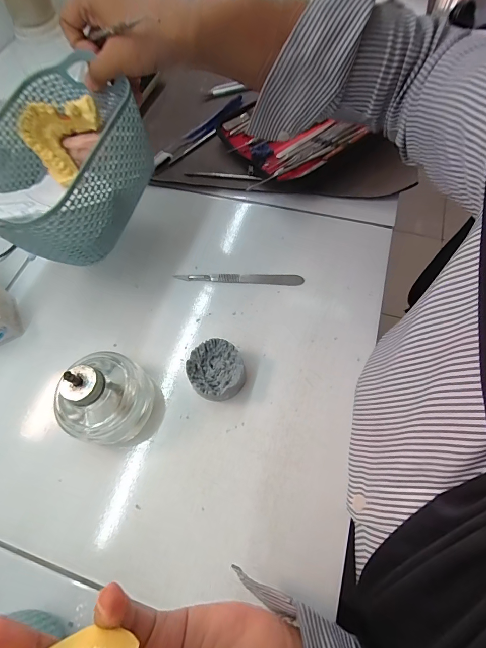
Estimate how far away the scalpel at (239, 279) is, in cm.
35.8
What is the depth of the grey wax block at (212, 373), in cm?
30.2
